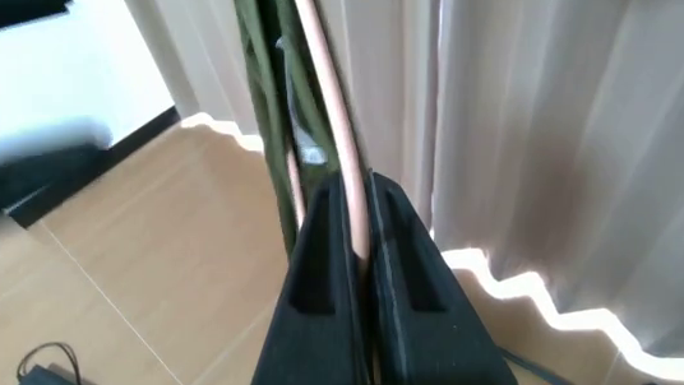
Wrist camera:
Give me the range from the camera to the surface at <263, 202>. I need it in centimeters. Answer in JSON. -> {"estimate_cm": 150.6}
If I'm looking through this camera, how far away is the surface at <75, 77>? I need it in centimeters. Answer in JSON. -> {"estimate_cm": 159.5}
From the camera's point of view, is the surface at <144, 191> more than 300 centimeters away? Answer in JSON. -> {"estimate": false}
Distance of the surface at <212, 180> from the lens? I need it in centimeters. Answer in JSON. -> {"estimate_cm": 161.1}
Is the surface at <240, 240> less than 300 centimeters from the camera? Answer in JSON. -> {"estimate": true}
